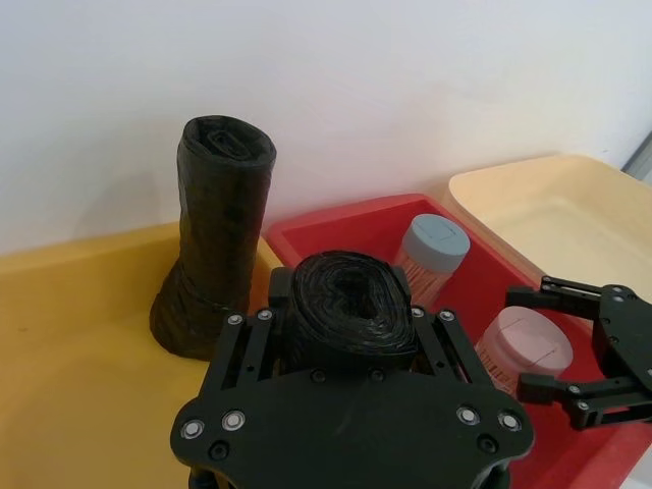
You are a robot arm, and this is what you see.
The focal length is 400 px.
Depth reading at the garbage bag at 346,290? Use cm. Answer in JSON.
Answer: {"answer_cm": 15.4}
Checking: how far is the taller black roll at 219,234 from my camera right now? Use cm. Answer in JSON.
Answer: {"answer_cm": 21.3}
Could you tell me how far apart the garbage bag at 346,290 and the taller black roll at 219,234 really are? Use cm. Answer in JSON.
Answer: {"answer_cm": 9.1}
